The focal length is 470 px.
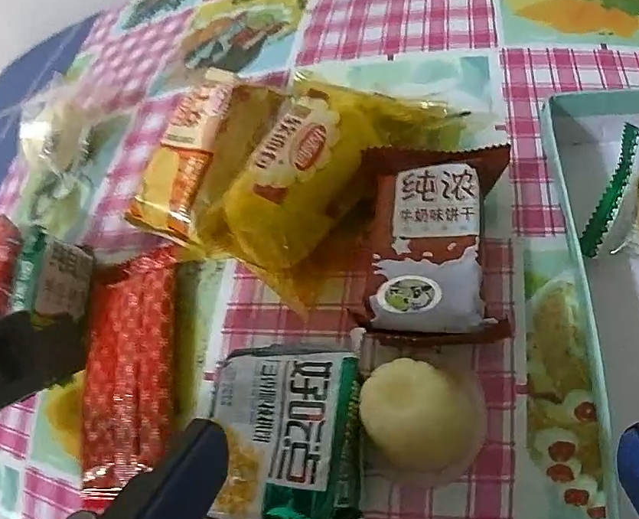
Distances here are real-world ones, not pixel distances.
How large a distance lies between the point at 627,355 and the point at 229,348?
158mm

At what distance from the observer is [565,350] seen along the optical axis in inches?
5.89

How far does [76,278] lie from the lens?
0.749ft

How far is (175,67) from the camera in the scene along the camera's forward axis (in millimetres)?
325

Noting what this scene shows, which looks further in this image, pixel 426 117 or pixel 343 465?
pixel 426 117

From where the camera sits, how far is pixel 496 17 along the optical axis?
242mm

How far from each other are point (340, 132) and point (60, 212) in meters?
0.226

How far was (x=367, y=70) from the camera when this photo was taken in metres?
0.253

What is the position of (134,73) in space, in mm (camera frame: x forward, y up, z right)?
(348, 151, -159)

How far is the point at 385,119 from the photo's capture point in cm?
18.9

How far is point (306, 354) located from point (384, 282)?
0.036 metres

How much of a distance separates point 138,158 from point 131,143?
21 millimetres

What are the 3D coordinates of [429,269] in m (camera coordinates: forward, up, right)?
(0.155, -0.003, 0.037)

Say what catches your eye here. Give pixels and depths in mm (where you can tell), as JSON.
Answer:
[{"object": "green-white packet", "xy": [296, 439], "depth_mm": 141}, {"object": "white tray", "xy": [594, 297]}, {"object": "orange packet", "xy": [181, 167], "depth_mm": 216}, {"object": "brown biscuit packet", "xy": [430, 243], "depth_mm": 161}, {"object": "yellow packet", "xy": [296, 182], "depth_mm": 170}, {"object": "round yellow cake", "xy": [418, 419], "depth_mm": 125}]

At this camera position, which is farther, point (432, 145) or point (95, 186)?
point (95, 186)

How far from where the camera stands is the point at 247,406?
0.154 m

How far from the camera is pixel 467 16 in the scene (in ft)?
0.816

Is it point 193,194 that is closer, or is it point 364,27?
point 193,194
